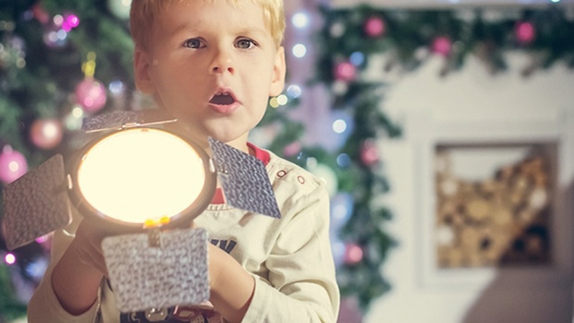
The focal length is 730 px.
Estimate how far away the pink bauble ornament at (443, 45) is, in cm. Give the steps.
Edge pixels: (431, 45), (452, 45)
True size ≈ 8.4 cm
Size in the image = 452 - 431 = 21 px
Distance = focal length × true size / size in the image = 730 × 8.4 / 21 = 292.0 cm
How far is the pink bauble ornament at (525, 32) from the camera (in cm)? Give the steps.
Edge pixels: (525, 21), (525, 43)
True size ≈ 9.1 cm
Size in the image = 43 - 21 = 22 px
Distance = focal length × true size / size in the image = 730 × 9.1 / 22 = 302.0 cm
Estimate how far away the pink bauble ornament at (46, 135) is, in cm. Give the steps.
Edge pixels: (29, 134), (62, 134)
True size ≈ 10.1 cm
Size in the image = 62 - 29 = 33 px
Distance = focal length × true size / size in the image = 730 × 10.1 / 33 = 223.4 cm
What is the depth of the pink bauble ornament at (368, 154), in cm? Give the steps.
Edge pixels: (369, 139), (369, 166)
True size ≈ 10.7 cm
Size in the image = 166 - 139 = 27 px
Distance = focal length × true size / size in the image = 730 × 10.7 / 27 = 289.3 cm
